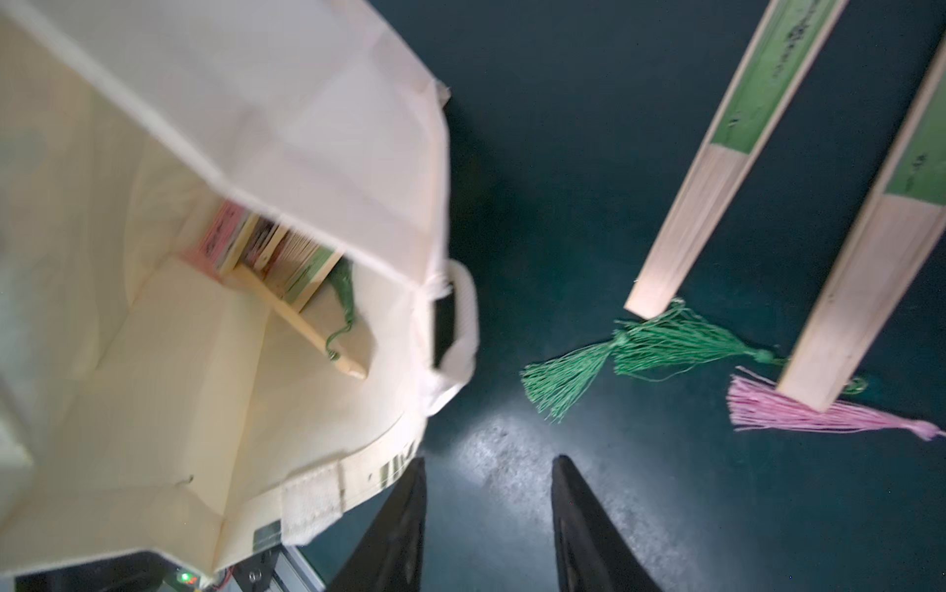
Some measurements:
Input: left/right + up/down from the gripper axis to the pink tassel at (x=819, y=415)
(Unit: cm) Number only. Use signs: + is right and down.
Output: +17.8, +4.3
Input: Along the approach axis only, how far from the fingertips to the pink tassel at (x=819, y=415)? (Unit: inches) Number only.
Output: 2.6
